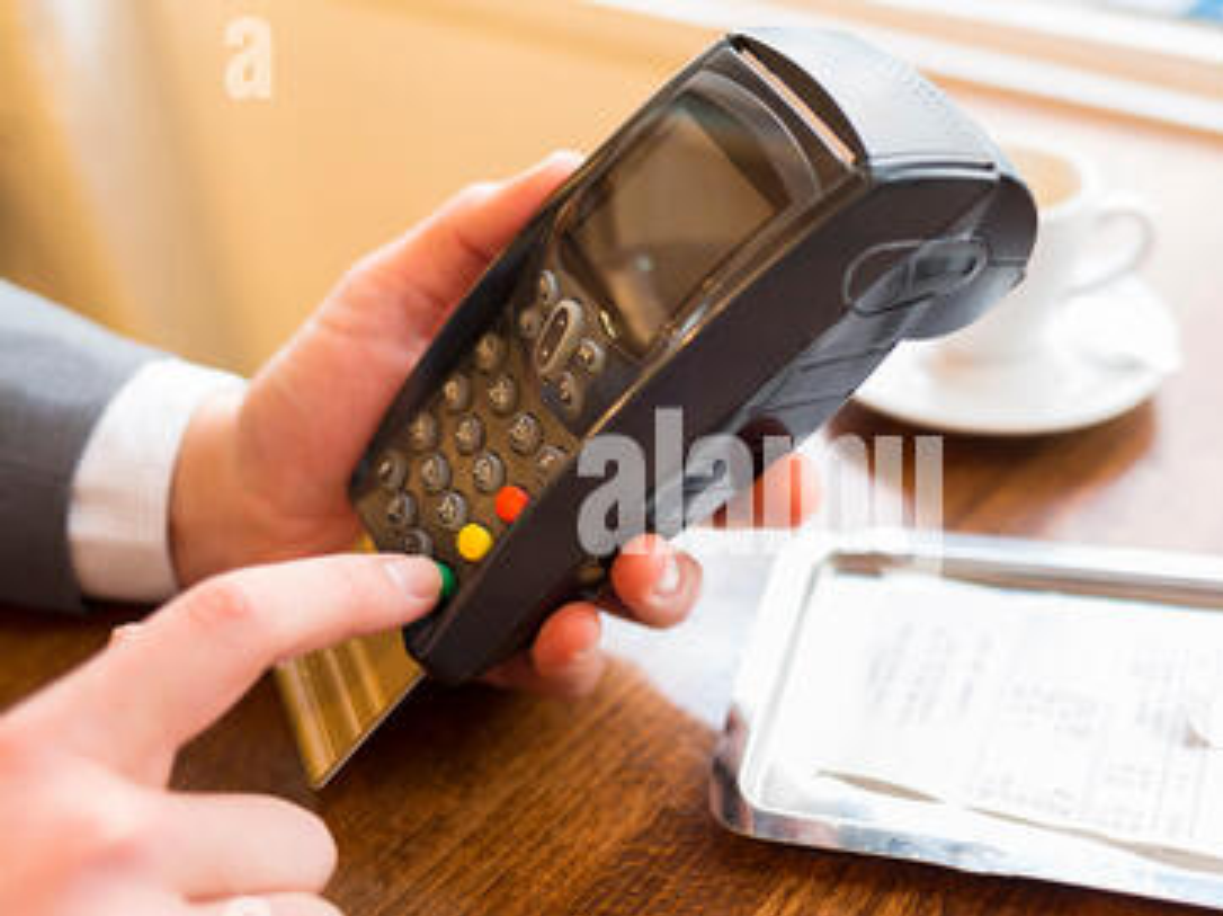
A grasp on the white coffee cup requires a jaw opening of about 0.074 m.
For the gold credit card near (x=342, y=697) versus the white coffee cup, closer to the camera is the gold credit card.
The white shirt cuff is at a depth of 0.695 m.
